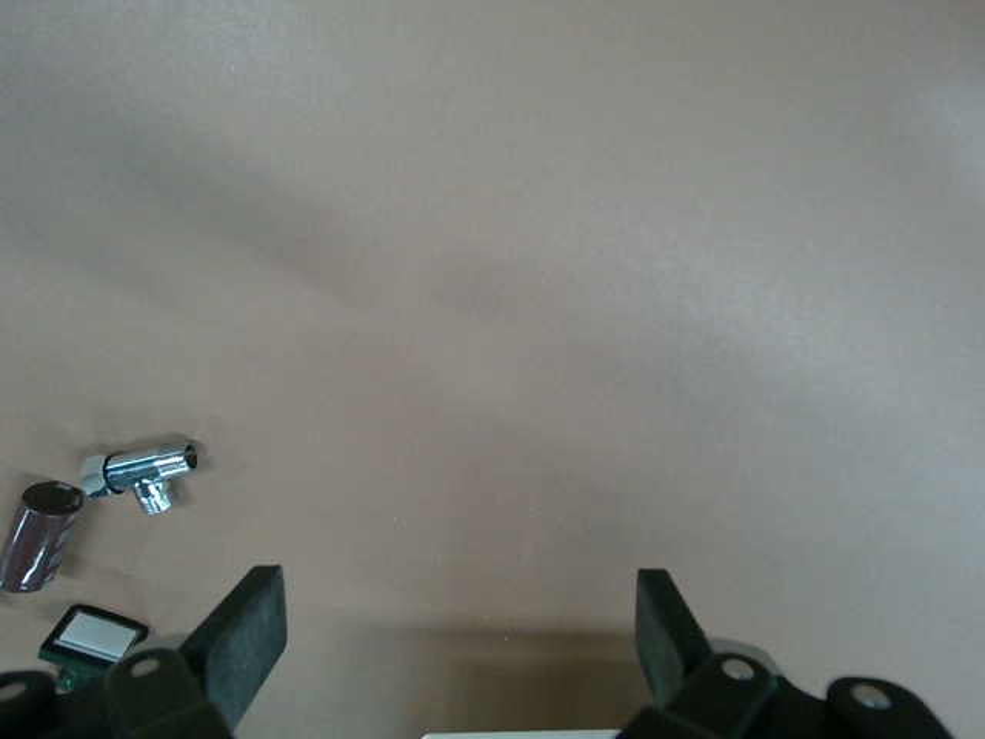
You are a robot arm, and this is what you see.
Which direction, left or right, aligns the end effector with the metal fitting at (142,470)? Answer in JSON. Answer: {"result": "left"}
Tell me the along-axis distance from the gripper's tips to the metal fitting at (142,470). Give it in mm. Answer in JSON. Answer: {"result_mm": 172}
